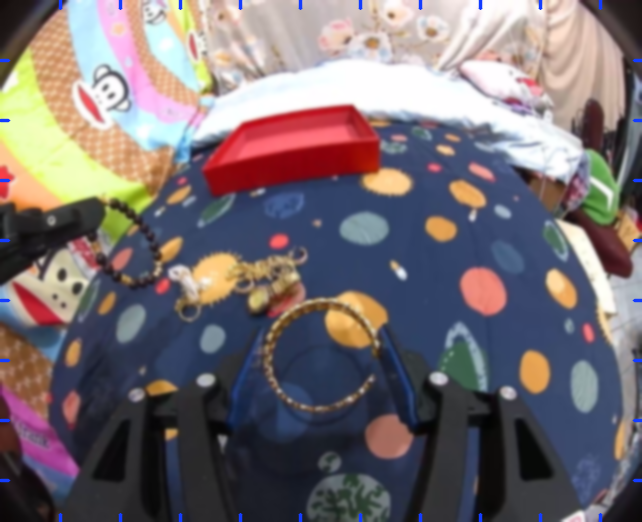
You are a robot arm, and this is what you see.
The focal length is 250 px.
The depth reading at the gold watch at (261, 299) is 19.4 cm.
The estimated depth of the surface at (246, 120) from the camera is 48.4 cm.
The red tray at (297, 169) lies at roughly 30.7 cm from the camera.
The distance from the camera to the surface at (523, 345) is 14.3 cm.
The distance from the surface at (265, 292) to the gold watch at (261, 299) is 0.7 cm.
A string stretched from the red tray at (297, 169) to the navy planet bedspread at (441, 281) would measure 22.6 cm.
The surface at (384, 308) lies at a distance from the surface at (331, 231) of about 10.1 cm.
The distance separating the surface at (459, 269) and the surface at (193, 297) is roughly 24.7 cm.
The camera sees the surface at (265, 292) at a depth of 19.8 cm.
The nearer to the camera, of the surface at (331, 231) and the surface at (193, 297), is the surface at (193, 297).
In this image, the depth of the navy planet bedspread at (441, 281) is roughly 19.4 cm.
